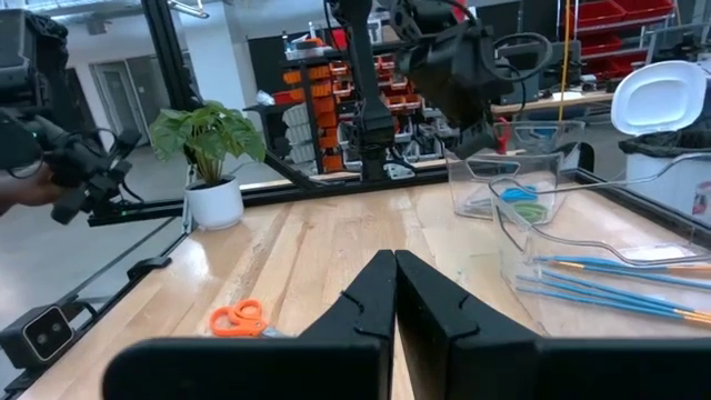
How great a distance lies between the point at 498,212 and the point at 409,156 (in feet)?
6.850

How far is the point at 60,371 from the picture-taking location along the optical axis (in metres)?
0.358

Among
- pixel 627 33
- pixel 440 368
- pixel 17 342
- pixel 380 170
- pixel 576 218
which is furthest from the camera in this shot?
pixel 627 33

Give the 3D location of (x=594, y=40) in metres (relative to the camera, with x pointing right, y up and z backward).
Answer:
(2.973, 2.020, -4.468)

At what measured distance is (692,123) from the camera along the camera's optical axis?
186.1 centimetres

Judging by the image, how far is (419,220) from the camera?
59.9cm

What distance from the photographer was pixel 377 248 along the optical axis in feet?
1.717

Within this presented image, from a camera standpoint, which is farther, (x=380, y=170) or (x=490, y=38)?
(x=380, y=170)

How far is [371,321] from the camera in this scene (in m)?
0.063

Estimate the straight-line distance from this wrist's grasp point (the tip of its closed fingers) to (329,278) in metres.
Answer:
0.367

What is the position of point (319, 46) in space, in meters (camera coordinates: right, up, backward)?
(-0.292, 1.182, -2.726)

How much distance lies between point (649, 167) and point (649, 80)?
485mm

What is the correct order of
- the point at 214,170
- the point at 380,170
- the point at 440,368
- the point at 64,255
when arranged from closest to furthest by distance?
the point at 440,368 < the point at 214,170 < the point at 380,170 < the point at 64,255

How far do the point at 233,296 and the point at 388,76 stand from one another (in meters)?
2.134

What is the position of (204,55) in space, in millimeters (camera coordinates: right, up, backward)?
(-2080, 1994, -4863)

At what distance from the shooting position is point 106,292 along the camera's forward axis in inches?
92.73

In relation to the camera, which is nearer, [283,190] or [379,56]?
[283,190]

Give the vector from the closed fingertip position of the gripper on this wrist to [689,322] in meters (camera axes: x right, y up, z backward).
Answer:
(0.275, -0.086, -0.198)

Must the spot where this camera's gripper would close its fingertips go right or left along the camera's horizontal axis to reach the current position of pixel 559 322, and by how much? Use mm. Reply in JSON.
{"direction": "right", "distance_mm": 175}

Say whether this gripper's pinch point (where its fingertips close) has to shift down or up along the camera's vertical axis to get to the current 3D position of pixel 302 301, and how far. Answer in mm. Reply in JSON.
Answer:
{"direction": "down", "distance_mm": 98}

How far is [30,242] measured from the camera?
344.6 cm

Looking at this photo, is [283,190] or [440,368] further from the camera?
[283,190]

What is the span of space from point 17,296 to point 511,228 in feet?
10.937

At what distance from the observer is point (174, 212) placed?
2.618ft

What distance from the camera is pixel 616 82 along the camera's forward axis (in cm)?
240.3

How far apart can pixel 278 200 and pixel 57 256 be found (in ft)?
11.003
